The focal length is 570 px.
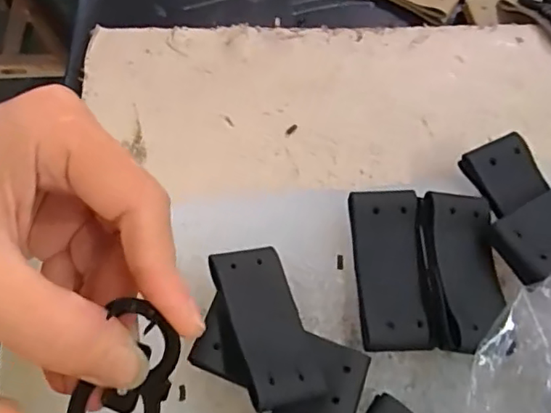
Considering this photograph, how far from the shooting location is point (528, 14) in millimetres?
306

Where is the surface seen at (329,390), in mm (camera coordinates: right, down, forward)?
(18, 63, 202)

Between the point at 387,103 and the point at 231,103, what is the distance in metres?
0.08

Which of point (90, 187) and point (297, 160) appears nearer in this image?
point (90, 187)

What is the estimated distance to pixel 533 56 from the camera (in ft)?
0.98

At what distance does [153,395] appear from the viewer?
171 mm

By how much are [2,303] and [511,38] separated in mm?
274

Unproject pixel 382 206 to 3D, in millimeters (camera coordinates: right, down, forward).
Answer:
(43, 0, 232)

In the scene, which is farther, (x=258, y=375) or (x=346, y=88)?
(x=346, y=88)

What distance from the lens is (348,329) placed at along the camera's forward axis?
227mm

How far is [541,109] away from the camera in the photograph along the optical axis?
0.29 meters

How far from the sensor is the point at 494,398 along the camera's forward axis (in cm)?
21.9

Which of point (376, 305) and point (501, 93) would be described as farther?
point (501, 93)

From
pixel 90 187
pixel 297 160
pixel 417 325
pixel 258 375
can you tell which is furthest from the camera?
pixel 297 160

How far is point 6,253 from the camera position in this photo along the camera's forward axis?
15.3 centimetres

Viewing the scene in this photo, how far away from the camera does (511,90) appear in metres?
0.29

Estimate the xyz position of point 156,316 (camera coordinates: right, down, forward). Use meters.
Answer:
(-0.034, 0.031, 0.164)

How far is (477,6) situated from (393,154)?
119 millimetres

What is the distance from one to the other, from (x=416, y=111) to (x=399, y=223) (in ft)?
0.25

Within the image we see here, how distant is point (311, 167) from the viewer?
0.27m

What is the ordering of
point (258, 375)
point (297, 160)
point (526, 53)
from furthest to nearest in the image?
1. point (526, 53)
2. point (297, 160)
3. point (258, 375)

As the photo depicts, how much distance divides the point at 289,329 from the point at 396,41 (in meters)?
0.17

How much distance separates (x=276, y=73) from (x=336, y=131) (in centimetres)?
4.3
